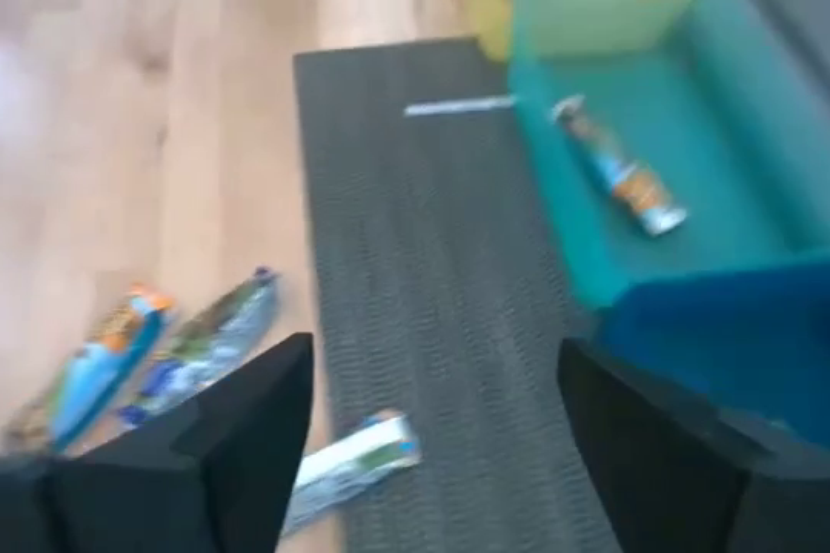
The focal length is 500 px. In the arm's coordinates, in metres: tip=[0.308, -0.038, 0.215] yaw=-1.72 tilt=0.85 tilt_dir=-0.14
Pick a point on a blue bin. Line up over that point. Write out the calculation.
Blue bin: at (764, 337)
Spot straight below the gripper: (408, 477)
Offset right in the image ≈ 0.251 m
Offset up in the image ≈ 0.091 m
Image right, in the arm's axes = (cos(yaw), sin(yaw)) = (cos(-1.72), sin(-1.72)) = (-0.149, -0.989)
Image up, in the arm's axes = (-sin(yaw), cos(yaw)) = (0.989, -0.149)
Move = offset right × image right + offset up × image up = 0.251 × (-0.149, -0.989) + 0.091 × (0.989, -0.149) = (0.053, -0.262) m
New position = tip + move = (0.308, -0.038) + (0.053, -0.262) = (0.361, -0.300) m
Length of the move = √(0.053² + (-0.262)²) = 0.267 m
Lined up before moving (within 0.02 m)? 0.267 ≥ 0.02, so no
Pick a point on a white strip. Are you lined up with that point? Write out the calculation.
White strip: at (491, 102)
Spot straight below the gripper: (408, 477)
Offset right in the image ≈ 0.077 m
Offset up in the image ≈ 0.310 m
Image right, in the arm's axes = (cos(yaw), sin(yaw)) = (cos(-1.72), sin(-1.72)) = (-0.149, -0.989)
Image up, in the arm's axes = (-sin(yaw), cos(yaw)) = (0.989, -0.149)
Move = offset right × image right + offset up × image up = 0.077 × (-0.149, -0.989) + 0.310 × (0.989, -0.149) = (0.295, -0.122) m
New position = tip + move = (0.308, -0.038) + (0.295, -0.122) = (0.603, -0.160) m
Length of the move = √(0.295² + (-0.122)²) = 0.319 m
Lined up (within 0.02 m)? 0.319 ≥ 0.02, so no
